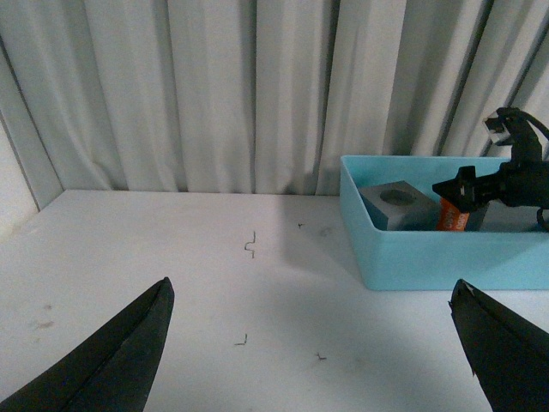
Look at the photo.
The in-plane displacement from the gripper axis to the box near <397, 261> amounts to 0.147 metres right and 0.201 metres down.
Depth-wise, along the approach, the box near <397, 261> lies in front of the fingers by 0.265 metres.
